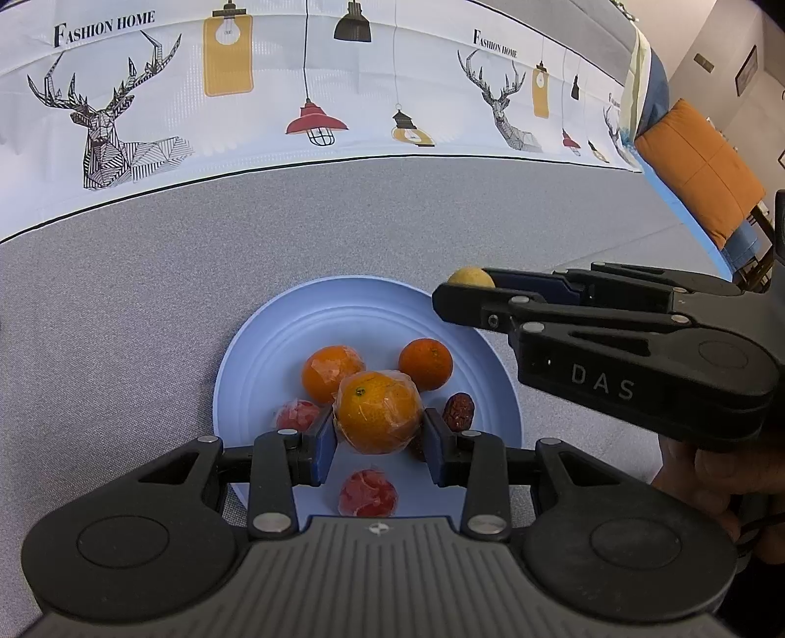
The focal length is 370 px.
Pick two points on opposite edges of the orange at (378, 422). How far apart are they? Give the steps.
Actual size ≈ 3.3 cm
Edge pixels: (378, 371), (378, 453)
Size in pixels = 453 - 371 = 82 px
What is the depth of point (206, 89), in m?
0.318
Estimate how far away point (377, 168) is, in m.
0.392
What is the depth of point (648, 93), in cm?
85.9
